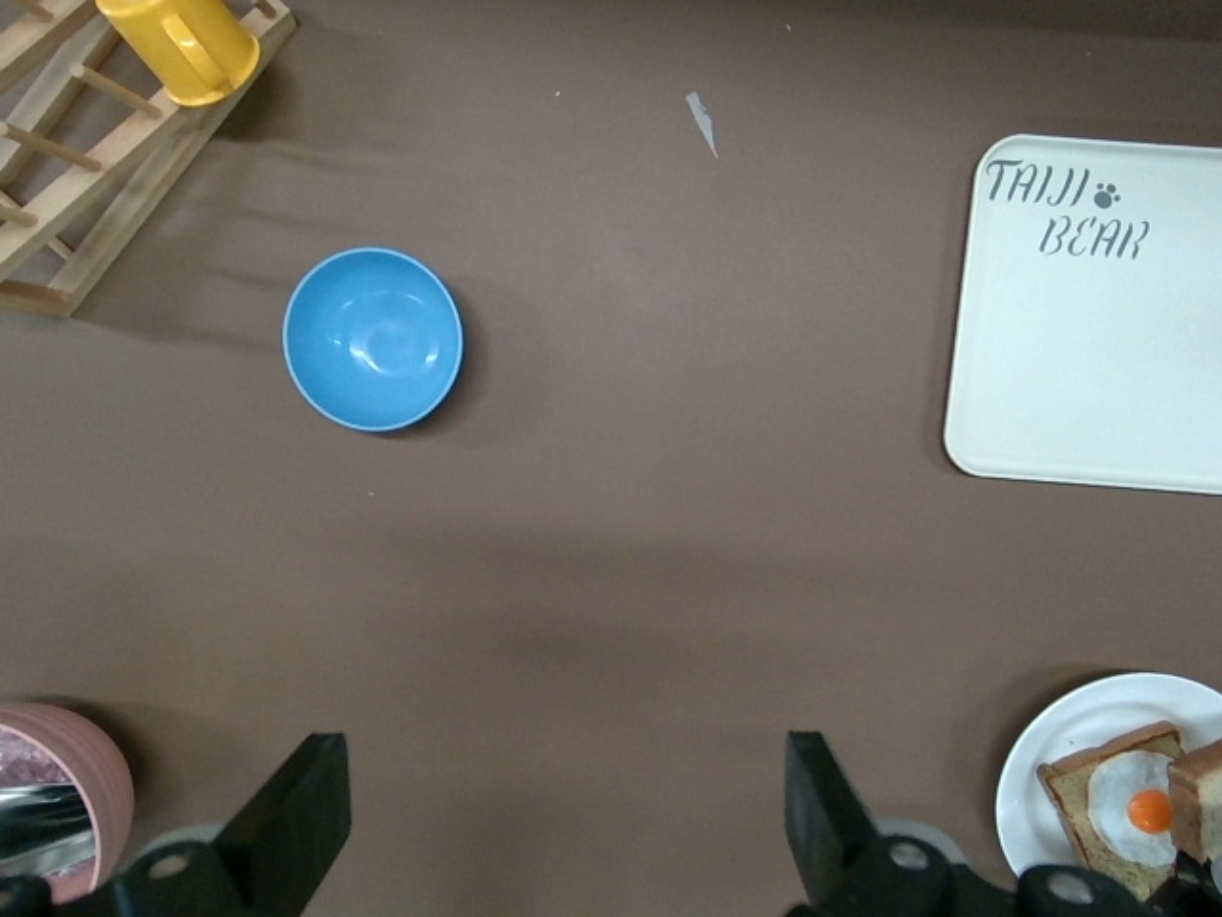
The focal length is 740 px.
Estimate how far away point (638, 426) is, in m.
0.601
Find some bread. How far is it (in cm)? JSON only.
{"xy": [1194, 774], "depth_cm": 50.7}
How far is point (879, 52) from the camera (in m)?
0.567
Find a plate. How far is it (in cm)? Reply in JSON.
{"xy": [1104, 707], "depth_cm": 59.8}
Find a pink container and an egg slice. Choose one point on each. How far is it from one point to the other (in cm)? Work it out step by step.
Pink container: pixel (62, 734), depth ≈ 58.0 cm
Egg slice: pixel (1127, 791), depth ≈ 58.4 cm
Difference in the image plane ≈ 84.7 cm
Depth difference = 58.4 − 58.0 = 0.4 cm
Total distance = √(difference in the image plane² + depth difference²) = √(84.7² + 0.4²) = 84.7 cm
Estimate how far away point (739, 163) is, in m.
0.577
